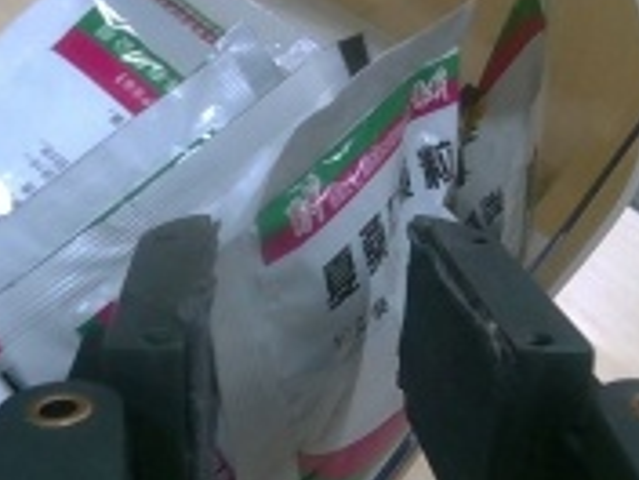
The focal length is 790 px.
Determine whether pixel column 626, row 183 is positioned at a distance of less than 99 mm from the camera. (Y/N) N.
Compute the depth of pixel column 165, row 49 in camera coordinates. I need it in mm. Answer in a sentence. In this image, the depth of pixel column 165, row 49 is roughly 160 mm.
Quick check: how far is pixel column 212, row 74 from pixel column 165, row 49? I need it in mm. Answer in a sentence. Going straight from pixel column 212, row 74 to pixel column 165, row 49 covers 31 mm.
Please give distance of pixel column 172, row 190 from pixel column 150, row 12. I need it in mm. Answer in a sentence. Pixel column 150, row 12 lies at a distance from pixel column 172, row 190 of about 60 mm.
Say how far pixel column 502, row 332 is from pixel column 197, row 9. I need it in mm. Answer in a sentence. The distance separating pixel column 502, row 332 and pixel column 197, row 9 is roughly 126 mm.
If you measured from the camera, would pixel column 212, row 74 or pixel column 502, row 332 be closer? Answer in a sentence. Comparing how far pixel column 212, row 74 and pixel column 502, row 332 are from the camera, the nearer is pixel column 502, row 332.
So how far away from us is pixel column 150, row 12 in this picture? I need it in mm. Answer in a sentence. The z-distance from the camera to pixel column 150, row 12 is 163 mm.
